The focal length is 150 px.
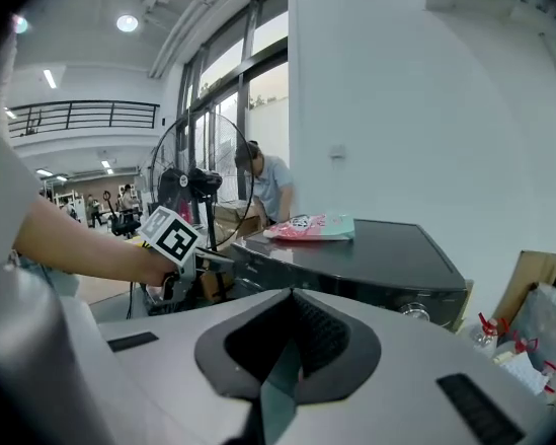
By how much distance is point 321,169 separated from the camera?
100.8cm

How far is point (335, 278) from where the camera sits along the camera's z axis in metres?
0.273

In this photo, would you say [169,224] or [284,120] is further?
[284,120]

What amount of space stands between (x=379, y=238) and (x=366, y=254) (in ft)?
0.462

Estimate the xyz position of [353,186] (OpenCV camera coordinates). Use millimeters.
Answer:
(488, -236, 899)

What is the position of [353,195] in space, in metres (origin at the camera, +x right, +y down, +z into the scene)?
(0.492, -0.178, 0.912)

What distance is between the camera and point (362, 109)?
739 millimetres

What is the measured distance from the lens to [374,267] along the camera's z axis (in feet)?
0.924

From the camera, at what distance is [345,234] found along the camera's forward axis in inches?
16.57

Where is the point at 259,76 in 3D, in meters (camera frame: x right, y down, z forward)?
(-0.280, -1.862, 1.511)

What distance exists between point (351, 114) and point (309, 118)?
30.9 centimetres

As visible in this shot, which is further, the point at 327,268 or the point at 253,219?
the point at 253,219

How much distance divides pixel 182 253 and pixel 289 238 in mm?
307

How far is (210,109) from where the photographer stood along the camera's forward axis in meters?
2.094

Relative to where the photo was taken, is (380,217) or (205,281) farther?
(205,281)

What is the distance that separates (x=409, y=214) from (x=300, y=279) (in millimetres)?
850

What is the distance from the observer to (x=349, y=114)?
0.791m

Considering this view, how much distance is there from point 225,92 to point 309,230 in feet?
8.573

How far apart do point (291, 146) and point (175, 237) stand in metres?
1.084

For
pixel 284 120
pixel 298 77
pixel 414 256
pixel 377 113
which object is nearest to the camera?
pixel 414 256

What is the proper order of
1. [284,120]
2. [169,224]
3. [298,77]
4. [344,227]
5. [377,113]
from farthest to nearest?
1. [284,120]
2. [298,77]
3. [377,113]
4. [344,227]
5. [169,224]

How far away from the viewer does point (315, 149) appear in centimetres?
99.6

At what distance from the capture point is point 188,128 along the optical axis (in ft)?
8.532
